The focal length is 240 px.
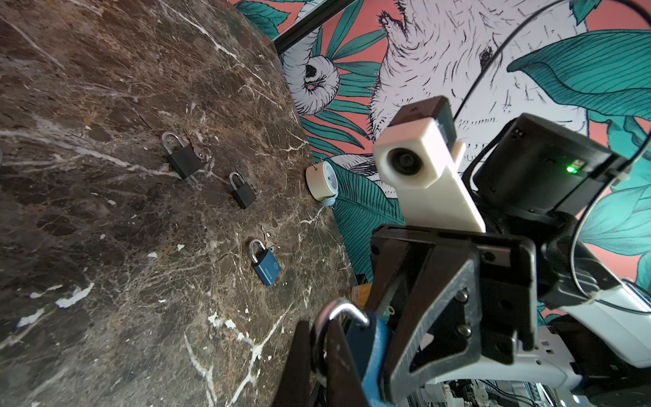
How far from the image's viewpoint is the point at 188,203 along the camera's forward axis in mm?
266

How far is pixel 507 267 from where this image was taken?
14.2 centimetres

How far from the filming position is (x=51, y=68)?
0.611ft

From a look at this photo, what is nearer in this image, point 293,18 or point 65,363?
point 65,363

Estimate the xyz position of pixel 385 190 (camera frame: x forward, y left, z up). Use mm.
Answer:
(692, -172, 36)

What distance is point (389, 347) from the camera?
0.115 m

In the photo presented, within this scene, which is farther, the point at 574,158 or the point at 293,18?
the point at 293,18

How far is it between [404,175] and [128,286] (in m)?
0.230

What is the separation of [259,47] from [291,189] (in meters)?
0.354

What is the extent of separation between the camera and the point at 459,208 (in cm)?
15.0

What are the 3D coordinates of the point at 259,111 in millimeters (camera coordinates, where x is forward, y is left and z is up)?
(480, 137, 179)

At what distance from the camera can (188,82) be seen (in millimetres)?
323

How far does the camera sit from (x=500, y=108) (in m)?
0.575

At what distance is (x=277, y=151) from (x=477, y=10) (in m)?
0.574

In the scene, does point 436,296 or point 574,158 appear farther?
point 574,158

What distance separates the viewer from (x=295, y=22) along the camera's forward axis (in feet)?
2.264

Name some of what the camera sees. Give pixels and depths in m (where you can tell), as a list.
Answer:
- larger black padlock (183, 159): 0.265 m
- key ring (203, 153)
- smaller black padlock (243, 190): 0.342 m

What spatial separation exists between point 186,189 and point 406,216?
9.50 inches
